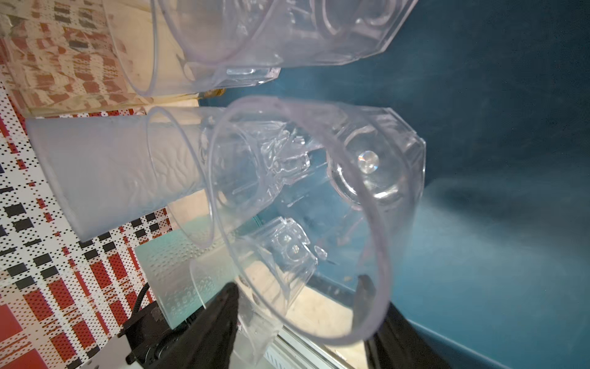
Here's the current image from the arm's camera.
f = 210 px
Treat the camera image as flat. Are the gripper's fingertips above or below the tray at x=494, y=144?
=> below
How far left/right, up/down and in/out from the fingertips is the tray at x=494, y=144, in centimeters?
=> 9.2 to the right / 5.9 up / 3.2 forward
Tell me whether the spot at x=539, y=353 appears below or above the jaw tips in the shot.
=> below
